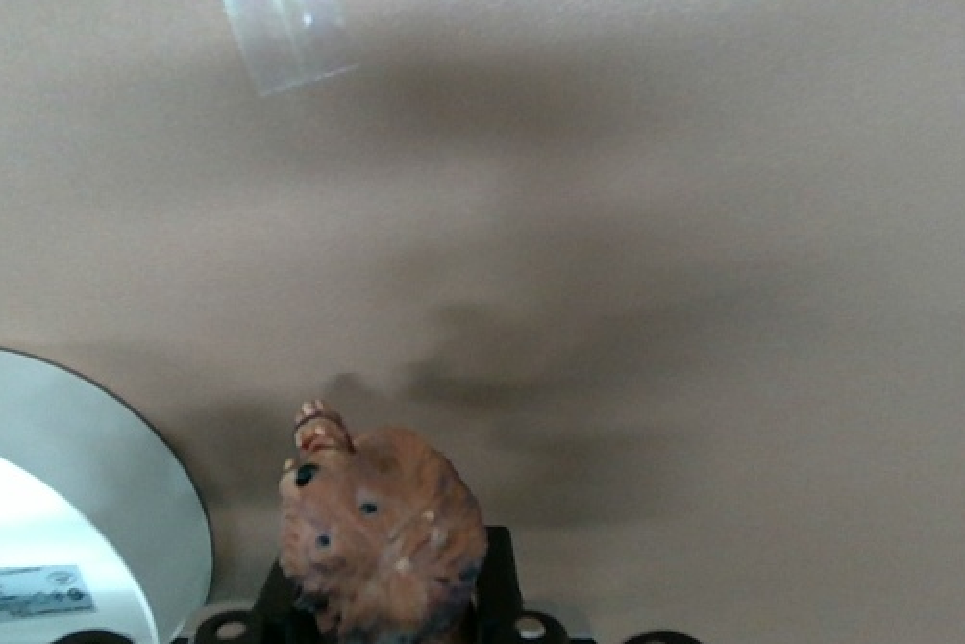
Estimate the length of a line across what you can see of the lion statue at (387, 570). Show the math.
True span ~ 3.4 cm
Opposite edges: (283, 570), (481, 570)
Span in the image = 481 - 283 = 198 px
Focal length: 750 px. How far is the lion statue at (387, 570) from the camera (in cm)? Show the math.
Distance from the camera = focal length * true span / span in the image = 750 * 3.4 / 198 = 12.9 cm
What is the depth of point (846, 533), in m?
0.197
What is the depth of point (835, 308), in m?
0.174
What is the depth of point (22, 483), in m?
0.160
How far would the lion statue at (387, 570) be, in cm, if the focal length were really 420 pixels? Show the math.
Distance from the camera = focal length * true span / span in the image = 420 * 3.4 / 198 = 7.2 cm
